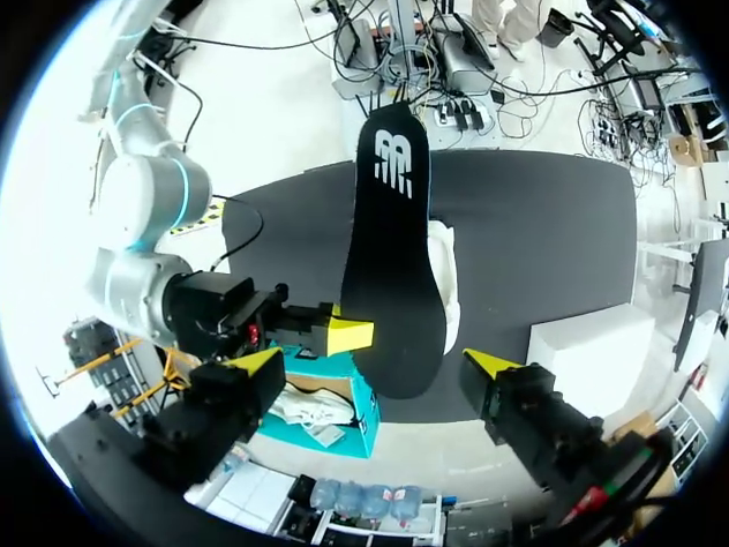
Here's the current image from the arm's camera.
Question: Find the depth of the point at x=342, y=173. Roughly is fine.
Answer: About 51 centimetres from the camera.

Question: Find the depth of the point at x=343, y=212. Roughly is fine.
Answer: About 53 centimetres from the camera.

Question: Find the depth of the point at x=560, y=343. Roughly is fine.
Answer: About 36 centimetres from the camera.

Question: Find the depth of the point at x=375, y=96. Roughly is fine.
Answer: About 96 centimetres from the camera.

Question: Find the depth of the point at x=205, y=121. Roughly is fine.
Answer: About 142 centimetres from the camera.

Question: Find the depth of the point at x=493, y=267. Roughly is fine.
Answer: About 47 centimetres from the camera.

